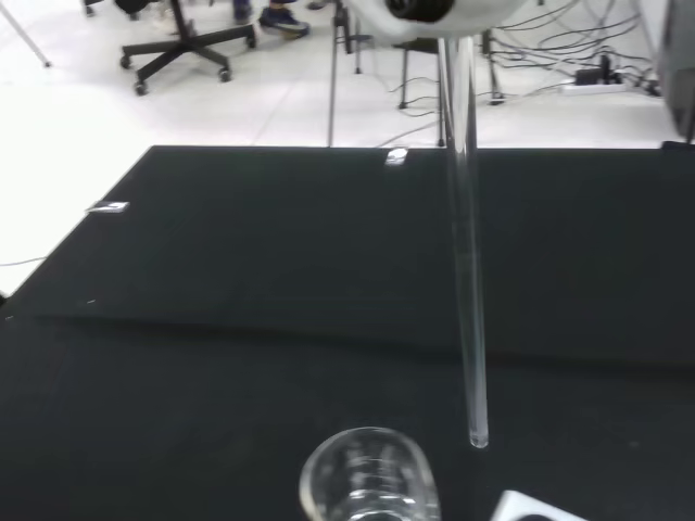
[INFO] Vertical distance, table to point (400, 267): 0.0 cm.
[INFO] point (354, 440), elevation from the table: 8.8 cm.
